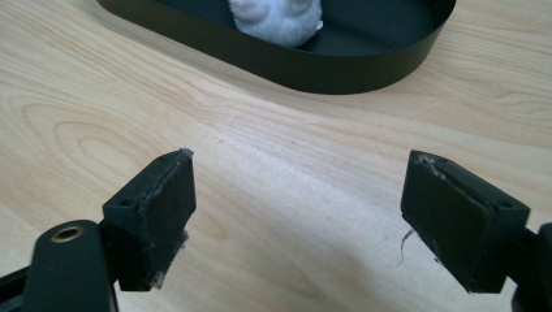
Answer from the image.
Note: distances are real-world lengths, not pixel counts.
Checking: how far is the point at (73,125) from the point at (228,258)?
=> 0.124m
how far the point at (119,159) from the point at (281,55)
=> 0.106m
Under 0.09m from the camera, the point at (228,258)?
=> no
